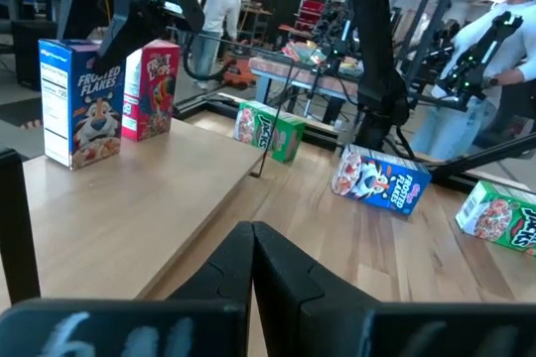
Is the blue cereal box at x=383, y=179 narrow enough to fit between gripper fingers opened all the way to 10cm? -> Yes.
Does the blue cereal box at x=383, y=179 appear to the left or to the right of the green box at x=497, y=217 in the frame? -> Left.
